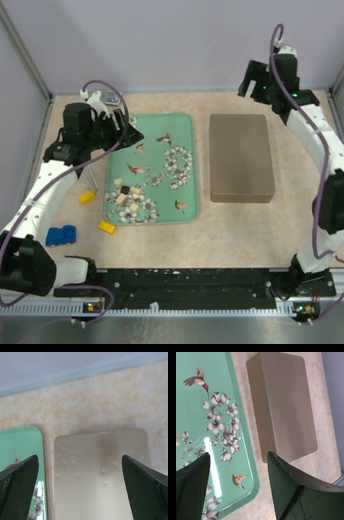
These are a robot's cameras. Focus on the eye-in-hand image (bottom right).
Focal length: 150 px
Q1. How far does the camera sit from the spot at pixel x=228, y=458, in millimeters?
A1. Around 387 mm.

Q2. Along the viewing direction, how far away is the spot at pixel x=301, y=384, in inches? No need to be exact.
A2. It's roughly 20 in from the lens.

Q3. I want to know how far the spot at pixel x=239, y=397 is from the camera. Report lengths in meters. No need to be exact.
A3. I'd estimate 0.41 m.

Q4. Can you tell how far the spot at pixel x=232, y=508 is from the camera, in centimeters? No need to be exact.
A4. Looks like 38 cm.

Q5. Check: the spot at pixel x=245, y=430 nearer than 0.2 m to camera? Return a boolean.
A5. false

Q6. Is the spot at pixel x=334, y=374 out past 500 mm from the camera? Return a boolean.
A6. true

